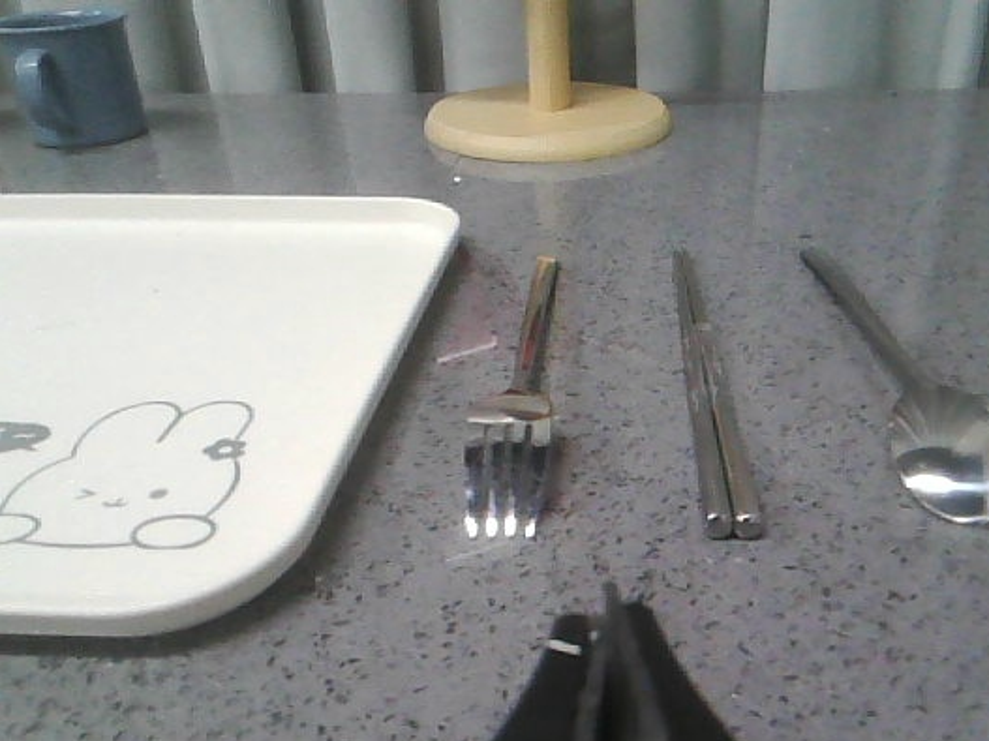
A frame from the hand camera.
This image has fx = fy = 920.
> How far do I shift left or right to line up with the tray at [205, 376]?
13.0 cm to the left
> How far are you from the fork at [517, 404]? Measure from the fingertips.
approx. 14.2 cm
> Sideways, where's the spoon at [926, 404] compared to the fingertips?
9.2 cm to the right
